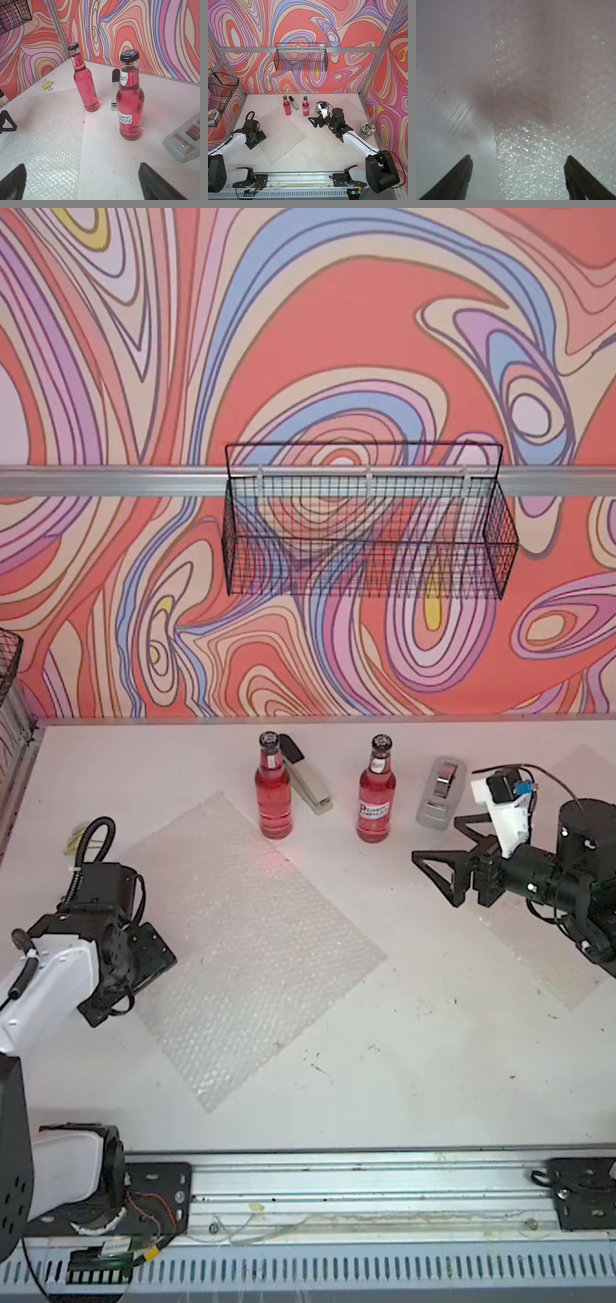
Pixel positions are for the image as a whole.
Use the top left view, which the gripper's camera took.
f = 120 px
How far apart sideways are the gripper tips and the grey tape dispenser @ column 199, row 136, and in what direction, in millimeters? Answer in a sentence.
Centering the tool tip on the grey tape dispenser @ column 199, row 136 calls for a sideways translation of 238 millimeters to the right.
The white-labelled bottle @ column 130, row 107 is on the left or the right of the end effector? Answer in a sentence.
From the hand's current position, the white-labelled bottle @ column 130, row 107 is to the right.
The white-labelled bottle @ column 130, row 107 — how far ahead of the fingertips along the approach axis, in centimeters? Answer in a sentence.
Only counting the approach direction, the white-labelled bottle @ column 130, row 107 is forward of the fingertip plane by 14.0 centimeters.
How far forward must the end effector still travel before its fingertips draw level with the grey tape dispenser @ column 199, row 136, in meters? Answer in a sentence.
In the gripper's forward direction, the gap from the tips to the grey tape dispenser @ column 199, row 136 measures 0.126 meters.
